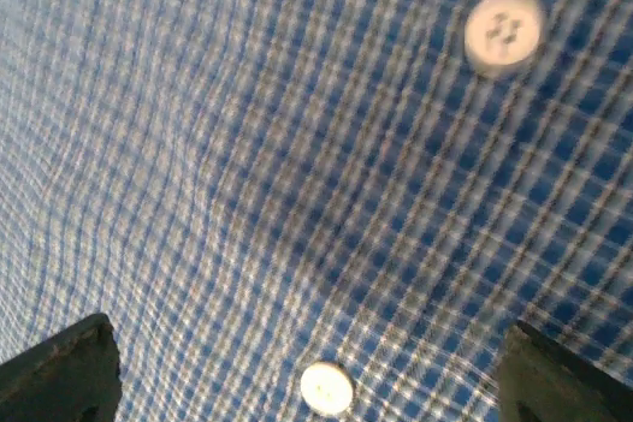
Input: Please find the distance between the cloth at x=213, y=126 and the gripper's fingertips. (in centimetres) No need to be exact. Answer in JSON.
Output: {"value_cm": 6}
